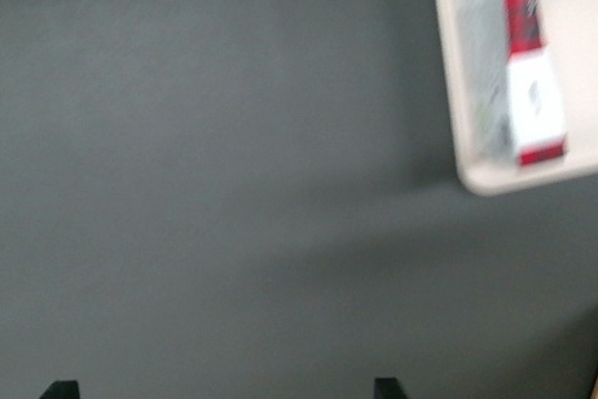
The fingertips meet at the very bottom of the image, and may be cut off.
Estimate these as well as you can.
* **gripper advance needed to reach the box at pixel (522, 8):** 9.8 inches
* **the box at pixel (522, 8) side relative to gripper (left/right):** right
